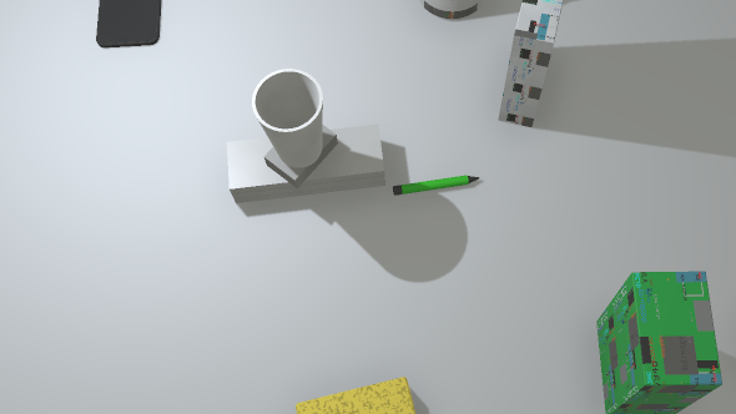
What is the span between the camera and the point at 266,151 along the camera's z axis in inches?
38.60

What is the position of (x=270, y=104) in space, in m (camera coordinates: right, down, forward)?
(-0.094, -0.098, 0.899)

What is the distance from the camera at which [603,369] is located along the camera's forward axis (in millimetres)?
914

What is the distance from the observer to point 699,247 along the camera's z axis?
96.4 cm

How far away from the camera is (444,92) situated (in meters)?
1.040

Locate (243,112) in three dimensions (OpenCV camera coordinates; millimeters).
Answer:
(-138, -104, 1042)

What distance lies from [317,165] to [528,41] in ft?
0.820

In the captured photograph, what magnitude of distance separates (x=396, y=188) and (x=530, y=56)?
0.664ft

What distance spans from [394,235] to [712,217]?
1.072 ft

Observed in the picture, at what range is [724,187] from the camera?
986 millimetres

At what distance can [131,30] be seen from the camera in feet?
3.537

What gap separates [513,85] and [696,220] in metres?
0.236

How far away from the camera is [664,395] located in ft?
2.619

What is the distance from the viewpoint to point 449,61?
1054 mm
